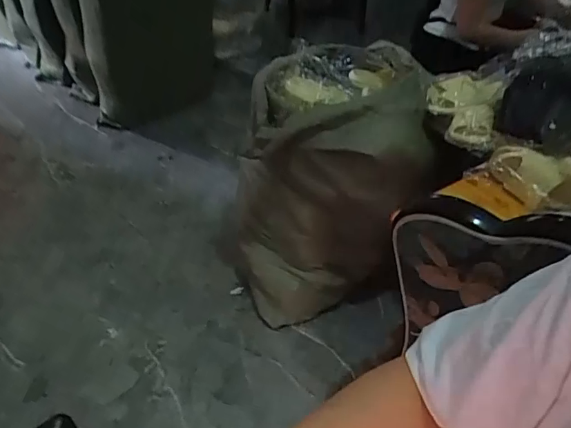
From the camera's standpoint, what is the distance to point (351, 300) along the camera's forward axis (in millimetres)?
1532

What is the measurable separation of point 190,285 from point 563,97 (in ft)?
3.925

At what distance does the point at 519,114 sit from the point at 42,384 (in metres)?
1.416

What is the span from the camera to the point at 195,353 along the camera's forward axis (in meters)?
1.478

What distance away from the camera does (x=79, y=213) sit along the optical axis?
1904 millimetres

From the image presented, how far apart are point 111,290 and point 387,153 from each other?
3.490ft

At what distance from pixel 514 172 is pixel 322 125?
0.479 metres

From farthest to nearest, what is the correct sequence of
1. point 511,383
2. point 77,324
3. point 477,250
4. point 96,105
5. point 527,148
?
1. point 96,105
2. point 77,324
3. point 527,148
4. point 477,250
5. point 511,383

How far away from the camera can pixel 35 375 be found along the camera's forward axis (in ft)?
4.546

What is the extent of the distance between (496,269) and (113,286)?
141.3 centimetres

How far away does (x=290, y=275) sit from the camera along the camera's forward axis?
59.17 inches

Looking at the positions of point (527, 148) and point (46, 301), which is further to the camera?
point (46, 301)

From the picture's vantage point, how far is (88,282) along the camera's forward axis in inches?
66.29

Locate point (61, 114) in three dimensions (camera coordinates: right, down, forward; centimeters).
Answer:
(-115.7, -51.4, 247.5)

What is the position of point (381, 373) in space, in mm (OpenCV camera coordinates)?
(78, 130, 390)

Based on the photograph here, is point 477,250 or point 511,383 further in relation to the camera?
point 477,250

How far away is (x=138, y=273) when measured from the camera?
5.456 ft

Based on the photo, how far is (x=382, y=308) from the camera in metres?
1.574

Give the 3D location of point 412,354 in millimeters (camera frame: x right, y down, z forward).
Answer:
(107, 118, 402)

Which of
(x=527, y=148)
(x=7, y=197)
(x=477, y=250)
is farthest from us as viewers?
(x=7, y=197)

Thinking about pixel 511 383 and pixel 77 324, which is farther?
pixel 77 324

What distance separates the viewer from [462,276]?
629 millimetres

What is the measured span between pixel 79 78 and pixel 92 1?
2.034 feet
